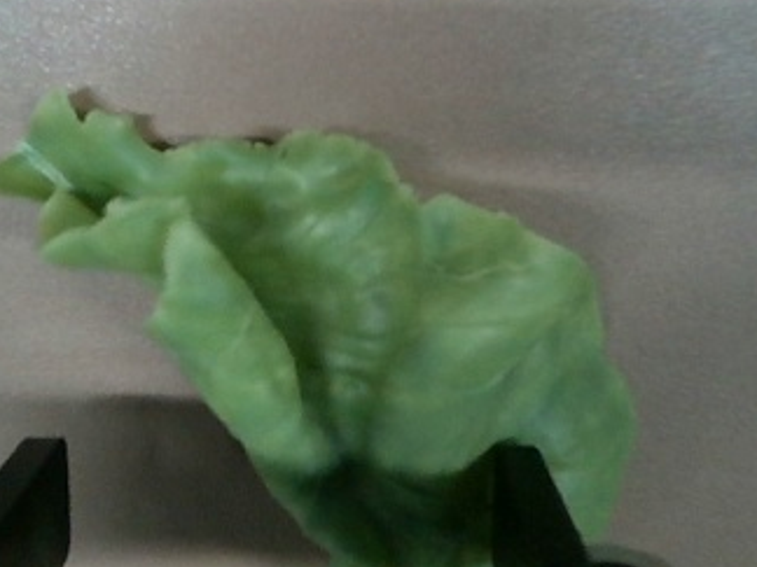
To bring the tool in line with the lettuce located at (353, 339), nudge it right.
